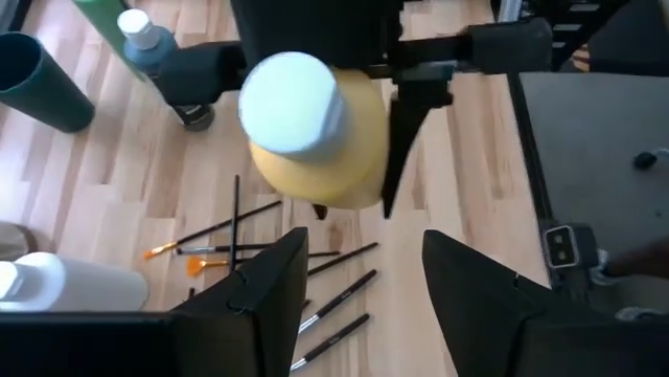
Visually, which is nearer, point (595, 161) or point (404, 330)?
point (404, 330)

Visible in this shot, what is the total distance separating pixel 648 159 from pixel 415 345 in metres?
1.534

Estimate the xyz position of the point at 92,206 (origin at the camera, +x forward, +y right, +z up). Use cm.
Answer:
(41.7, -30.4, -1.9)

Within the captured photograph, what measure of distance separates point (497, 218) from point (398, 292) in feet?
0.513

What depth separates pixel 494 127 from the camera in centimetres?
46.5

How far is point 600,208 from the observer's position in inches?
51.32

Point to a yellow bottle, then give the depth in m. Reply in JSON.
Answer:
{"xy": [313, 132], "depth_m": 0.082}

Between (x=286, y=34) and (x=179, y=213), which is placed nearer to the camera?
(x=286, y=34)

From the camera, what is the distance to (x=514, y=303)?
62 mm

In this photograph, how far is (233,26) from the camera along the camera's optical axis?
0.516m

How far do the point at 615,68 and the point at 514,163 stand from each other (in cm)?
159.3

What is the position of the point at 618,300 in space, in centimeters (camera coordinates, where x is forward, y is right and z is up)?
(119.6, 100.7, -38.7)

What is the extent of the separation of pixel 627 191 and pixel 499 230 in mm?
1324

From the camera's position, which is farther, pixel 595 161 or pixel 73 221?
pixel 595 161

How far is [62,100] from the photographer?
0.402 m

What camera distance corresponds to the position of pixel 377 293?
1.275 feet

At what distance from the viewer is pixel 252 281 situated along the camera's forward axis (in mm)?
72

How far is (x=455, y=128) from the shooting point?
46.3 centimetres
